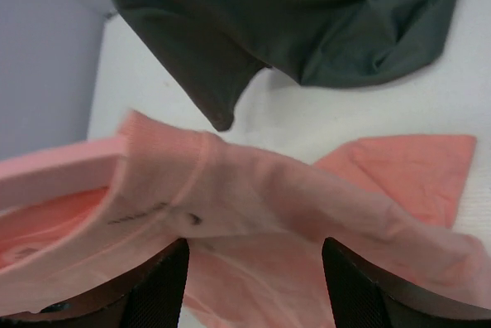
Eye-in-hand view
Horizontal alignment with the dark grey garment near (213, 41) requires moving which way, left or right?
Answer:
left
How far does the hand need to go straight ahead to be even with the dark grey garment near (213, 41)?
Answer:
26 cm
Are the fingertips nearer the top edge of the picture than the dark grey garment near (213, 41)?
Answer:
no
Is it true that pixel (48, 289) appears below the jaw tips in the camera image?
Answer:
yes
